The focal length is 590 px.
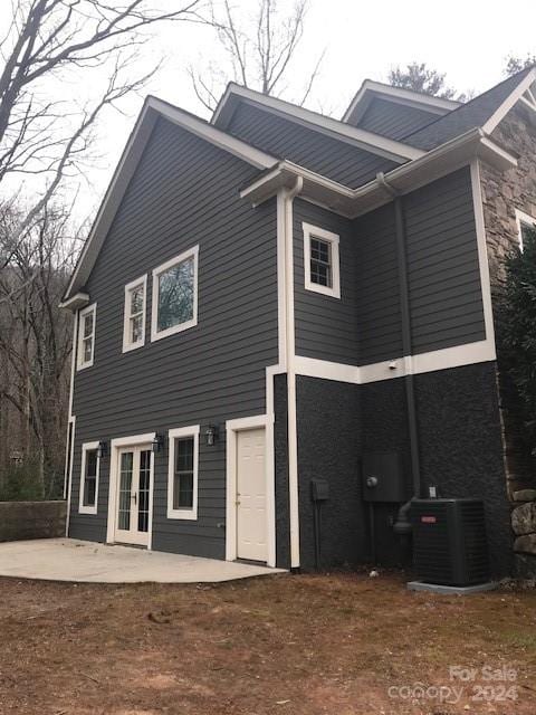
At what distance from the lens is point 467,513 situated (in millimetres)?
6570

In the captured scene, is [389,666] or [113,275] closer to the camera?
[389,666]

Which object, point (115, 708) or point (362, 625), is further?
point (362, 625)

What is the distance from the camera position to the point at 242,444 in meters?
8.52

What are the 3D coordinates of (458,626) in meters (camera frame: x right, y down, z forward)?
(1.59, 2.24, 4.92)

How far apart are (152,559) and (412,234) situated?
613 centimetres

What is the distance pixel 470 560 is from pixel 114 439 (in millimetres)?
7550

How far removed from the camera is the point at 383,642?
448 cm

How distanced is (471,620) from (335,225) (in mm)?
5956

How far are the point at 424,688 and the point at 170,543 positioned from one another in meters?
6.61

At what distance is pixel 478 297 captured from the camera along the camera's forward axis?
7465 mm

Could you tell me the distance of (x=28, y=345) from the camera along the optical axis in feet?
73.8

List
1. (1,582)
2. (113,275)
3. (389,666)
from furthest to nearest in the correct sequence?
(113,275) → (1,582) → (389,666)

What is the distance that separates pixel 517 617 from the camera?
17.0ft

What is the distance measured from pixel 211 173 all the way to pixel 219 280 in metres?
2.10

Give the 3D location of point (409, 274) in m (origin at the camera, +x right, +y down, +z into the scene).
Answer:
(2.01, -1.19, 8.39)

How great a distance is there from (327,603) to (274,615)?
67 centimetres

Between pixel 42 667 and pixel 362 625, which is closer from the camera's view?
pixel 42 667

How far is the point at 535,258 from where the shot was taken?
6914mm

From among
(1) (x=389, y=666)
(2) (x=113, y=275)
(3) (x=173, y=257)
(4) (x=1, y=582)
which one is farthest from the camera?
(2) (x=113, y=275)

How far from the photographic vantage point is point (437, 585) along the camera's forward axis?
639 cm

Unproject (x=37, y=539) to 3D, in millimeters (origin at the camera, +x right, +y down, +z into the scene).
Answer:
(-4834, 3804, 12344)

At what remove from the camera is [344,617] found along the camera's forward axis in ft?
17.4
